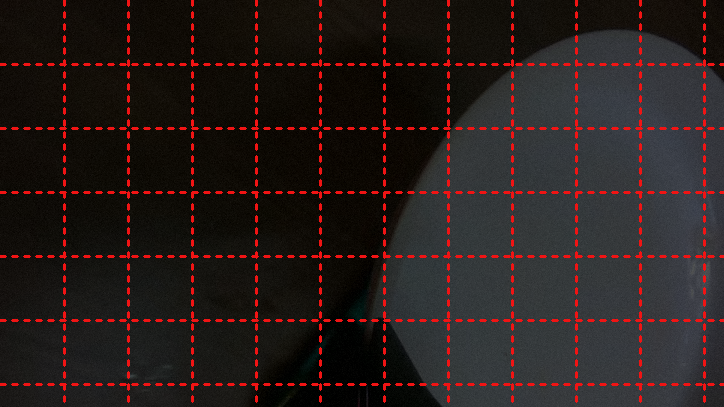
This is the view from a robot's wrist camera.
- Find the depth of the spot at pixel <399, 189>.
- 27.6cm.
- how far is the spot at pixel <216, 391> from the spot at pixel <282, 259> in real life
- 10.6cm.
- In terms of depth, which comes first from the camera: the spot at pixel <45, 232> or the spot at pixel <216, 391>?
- The spot at pixel <45, 232>.
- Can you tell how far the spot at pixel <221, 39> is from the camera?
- 22.5cm.
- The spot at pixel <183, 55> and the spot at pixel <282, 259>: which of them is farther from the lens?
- The spot at pixel <282, 259>.
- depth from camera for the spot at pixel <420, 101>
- 26.9cm.
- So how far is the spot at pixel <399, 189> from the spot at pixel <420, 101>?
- 6.6cm.
